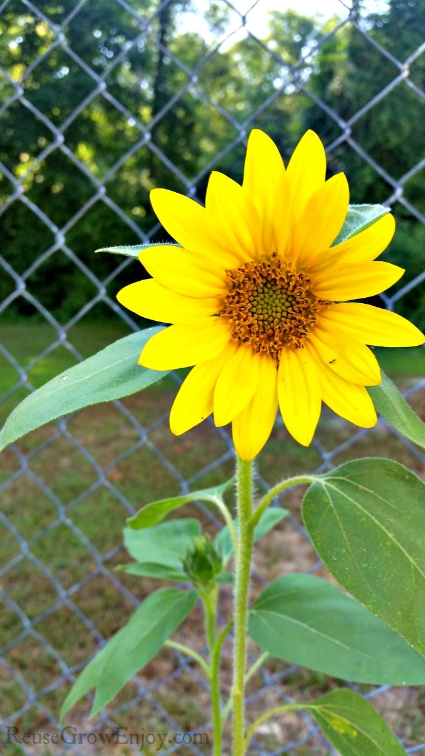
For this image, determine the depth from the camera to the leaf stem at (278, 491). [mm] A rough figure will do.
478 mm
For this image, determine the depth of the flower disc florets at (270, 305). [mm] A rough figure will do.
439 mm
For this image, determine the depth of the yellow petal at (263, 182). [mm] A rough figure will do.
400 mm
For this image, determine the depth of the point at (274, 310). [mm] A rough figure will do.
440 mm
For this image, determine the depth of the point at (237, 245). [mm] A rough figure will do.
413 mm
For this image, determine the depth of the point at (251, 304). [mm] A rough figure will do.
435 mm
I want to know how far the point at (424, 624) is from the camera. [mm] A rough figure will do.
410 mm
